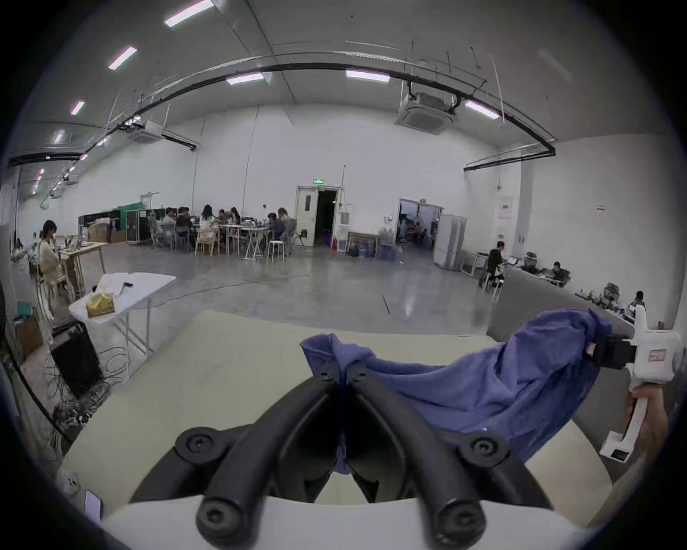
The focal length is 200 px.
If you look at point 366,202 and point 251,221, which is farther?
point 366,202

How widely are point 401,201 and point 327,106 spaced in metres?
4.363

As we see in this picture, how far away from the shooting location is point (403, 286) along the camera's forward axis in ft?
12.907

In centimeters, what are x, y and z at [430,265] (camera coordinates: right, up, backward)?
(294.6, 35.6, -650.6)

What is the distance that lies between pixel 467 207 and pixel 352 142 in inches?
192.53

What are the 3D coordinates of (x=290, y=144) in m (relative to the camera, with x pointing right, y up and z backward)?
(-1.858, 4.581, -5.961)

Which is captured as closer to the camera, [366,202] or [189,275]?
[189,275]

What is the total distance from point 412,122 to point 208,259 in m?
5.356

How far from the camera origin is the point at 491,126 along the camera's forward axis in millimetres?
4508

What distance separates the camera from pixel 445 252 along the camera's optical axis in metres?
6.240

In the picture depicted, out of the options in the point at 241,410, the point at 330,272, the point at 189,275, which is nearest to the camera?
the point at 241,410

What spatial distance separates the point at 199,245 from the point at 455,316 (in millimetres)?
6151

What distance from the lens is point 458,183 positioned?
6.376 meters

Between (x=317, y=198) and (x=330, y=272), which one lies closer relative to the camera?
(x=330, y=272)

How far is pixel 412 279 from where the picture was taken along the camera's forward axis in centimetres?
452.8

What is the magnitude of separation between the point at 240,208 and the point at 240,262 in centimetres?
343.8

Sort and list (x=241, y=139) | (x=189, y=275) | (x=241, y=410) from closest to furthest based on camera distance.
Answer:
(x=241, y=410), (x=189, y=275), (x=241, y=139)

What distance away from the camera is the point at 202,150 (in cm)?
572.7

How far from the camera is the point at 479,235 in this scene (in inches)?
270.88

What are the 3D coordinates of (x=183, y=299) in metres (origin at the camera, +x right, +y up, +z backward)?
(-2.104, -0.309, -2.120)

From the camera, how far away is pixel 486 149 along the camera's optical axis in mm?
5859

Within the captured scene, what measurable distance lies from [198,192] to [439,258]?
938.4 cm

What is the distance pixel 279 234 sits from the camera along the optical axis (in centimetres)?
488.6
